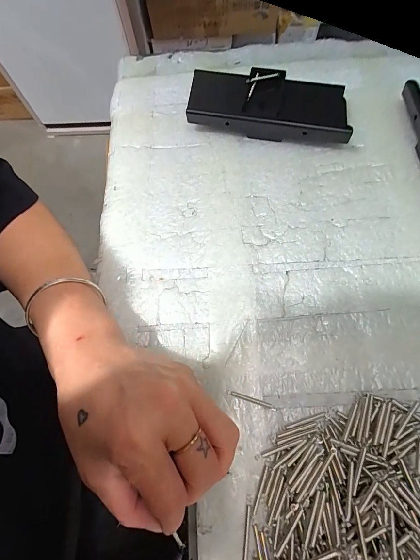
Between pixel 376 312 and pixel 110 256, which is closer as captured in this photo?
pixel 376 312

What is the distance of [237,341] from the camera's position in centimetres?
23.9

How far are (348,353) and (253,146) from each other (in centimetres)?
23.2

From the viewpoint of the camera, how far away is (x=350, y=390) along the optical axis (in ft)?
0.729

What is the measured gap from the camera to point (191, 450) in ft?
0.498

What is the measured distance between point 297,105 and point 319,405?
291 mm

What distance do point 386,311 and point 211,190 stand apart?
7.66 inches

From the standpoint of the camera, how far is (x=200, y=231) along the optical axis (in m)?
0.277

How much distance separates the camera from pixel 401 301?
245mm

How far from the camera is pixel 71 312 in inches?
7.86

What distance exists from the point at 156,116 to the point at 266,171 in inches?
5.75

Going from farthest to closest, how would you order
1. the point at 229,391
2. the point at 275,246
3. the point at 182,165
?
the point at 182,165 → the point at 275,246 → the point at 229,391

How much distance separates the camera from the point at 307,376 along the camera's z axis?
22.6 centimetres

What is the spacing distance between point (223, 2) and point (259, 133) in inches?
50.55

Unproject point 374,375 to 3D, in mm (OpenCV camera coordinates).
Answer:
(128, 75, 226)

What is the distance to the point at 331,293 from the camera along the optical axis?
251 mm

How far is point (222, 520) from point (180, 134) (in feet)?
1.141

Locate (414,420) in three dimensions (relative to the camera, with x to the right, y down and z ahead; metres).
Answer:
(0.148, 0.102, 0.210)

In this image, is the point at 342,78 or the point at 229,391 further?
the point at 342,78

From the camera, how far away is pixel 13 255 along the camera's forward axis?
217 millimetres

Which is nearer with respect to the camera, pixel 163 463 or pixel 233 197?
pixel 163 463

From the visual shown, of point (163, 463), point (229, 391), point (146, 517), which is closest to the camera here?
point (163, 463)

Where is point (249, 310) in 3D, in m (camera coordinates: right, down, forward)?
(0.033, 0.026, 0.247)
